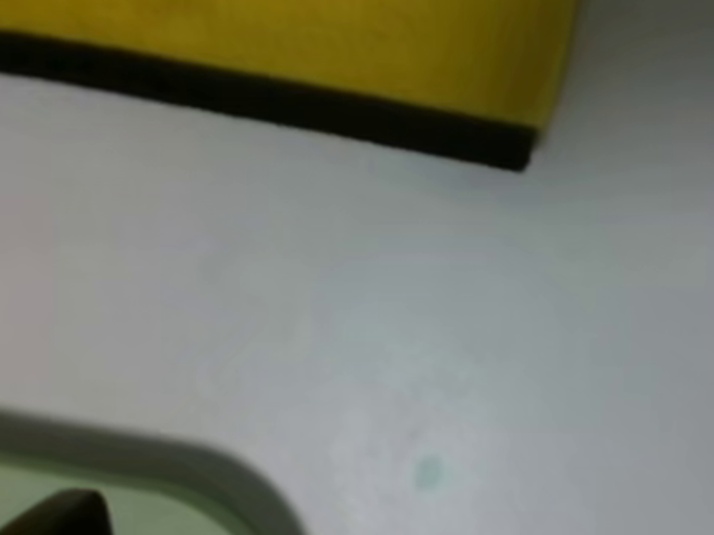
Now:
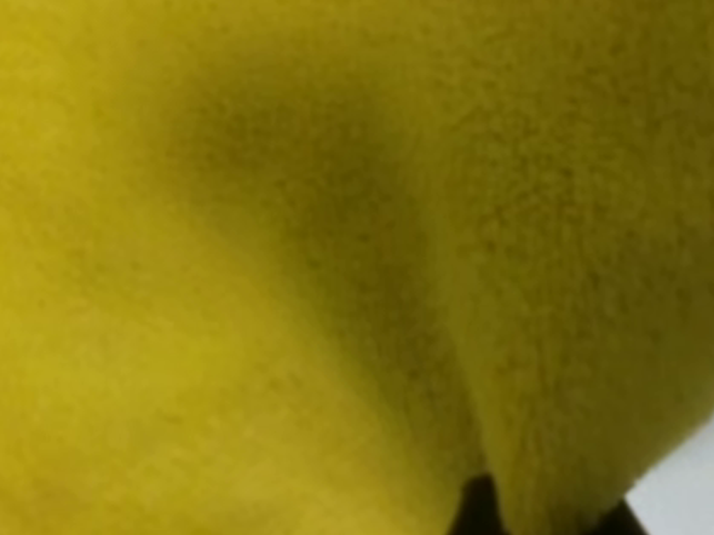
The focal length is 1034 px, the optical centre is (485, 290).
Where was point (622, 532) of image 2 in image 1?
on the gripper
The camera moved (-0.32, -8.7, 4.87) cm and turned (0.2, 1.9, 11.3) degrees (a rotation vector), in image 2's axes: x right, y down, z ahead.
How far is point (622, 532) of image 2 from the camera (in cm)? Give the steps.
Same point in image 1: it moves with the camera, so can't triangulate
Depth by eye ≈ 9.5 cm
